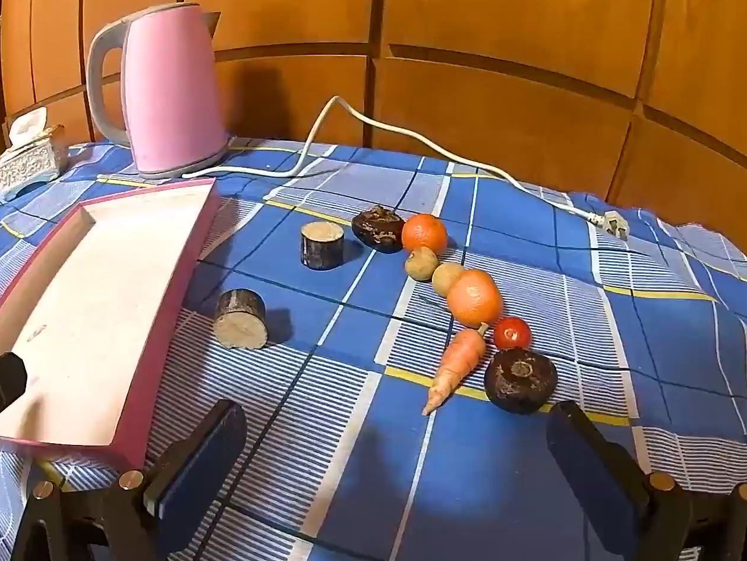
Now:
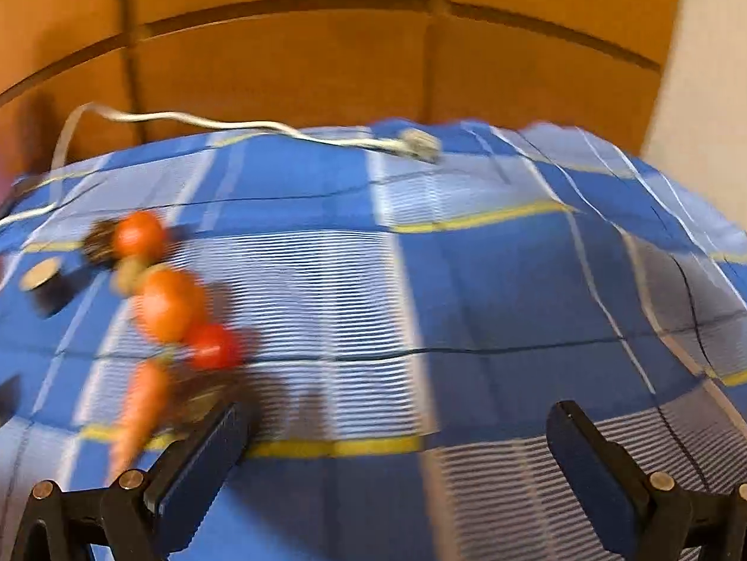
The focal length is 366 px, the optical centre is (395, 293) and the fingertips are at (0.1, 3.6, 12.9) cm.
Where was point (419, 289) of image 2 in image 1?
[623, 331]
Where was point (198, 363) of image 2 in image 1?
[499, 343]
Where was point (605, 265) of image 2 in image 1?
[730, 346]
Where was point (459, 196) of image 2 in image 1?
[642, 272]
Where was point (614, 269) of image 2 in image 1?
[734, 350]
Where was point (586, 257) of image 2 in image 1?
[718, 337]
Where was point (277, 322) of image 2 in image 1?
[540, 329]
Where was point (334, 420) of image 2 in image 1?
[583, 398]
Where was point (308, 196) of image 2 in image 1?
[541, 243]
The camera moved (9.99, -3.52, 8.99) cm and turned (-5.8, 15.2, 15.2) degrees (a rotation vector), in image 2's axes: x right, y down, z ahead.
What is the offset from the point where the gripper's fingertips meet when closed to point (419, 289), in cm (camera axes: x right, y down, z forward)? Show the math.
Match in image 1: (623, 331)
Lens distortion: too large to triangulate
Estimated depth ≈ 21.1 cm
Right of the camera = (x - centre x) * depth / focal length = (419 - 395) * 21.1 / 366 = 1.4 cm
Down from the camera = (y - centre y) * depth / focal length = (289 - 293) * 21.1 / 366 = -0.2 cm
Offset = (right, down, depth) - fingertips = (1.4, -0.2, 21.1) - (0.1, 3.6, 12.9) = (1.3, -3.8, 8.2) cm
Would closing now pinch that exact spot? no
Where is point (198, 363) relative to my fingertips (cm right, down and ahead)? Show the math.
Match in image 1: (499, 343)
Lens distortion: too large to triangulate
Estimated depth ≈ 14.5 cm
Right of the camera ≈ -8.8 cm
Down from the camera ≈ 3.1 cm
Offset = (right, down, depth) - fingertips = (-8.8, 3.1, 14.5) - (0.1, 3.6, 12.9) = (-8.9, -0.5, 1.6) cm
Would closing now pinch that exact spot? no
